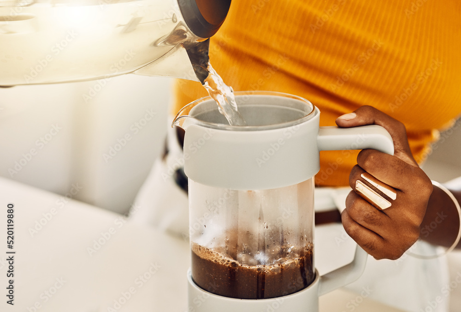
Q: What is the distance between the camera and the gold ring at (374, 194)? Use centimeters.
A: Depth: 54.0cm.
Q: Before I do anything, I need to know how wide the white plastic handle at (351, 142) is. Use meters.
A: Something like 0.058m.
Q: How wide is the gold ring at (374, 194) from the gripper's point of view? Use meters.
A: About 0.021m across.
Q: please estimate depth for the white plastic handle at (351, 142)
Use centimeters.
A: The camera is 48.1cm from the white plastic handle at (351, 142).
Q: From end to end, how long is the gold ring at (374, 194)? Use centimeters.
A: 3.6cm, roughly.
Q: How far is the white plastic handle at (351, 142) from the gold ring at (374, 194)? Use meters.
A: I get 0.079m.
